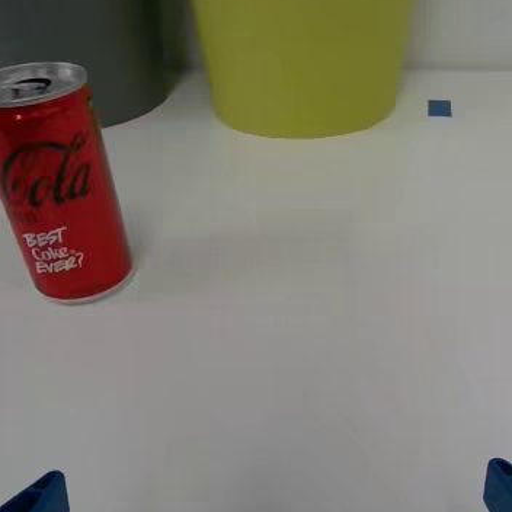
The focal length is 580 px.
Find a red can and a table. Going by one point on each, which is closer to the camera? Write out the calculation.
Red can: pixel (50, 182), depth ≈ 24.2 cm
Table: pixel (310, 434), depth ≈ 21.8 cm
Compare the depths: 21.8 < 24.2
Answer: table
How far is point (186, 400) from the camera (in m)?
0.23
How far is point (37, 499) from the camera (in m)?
0.13
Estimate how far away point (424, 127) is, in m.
0.45
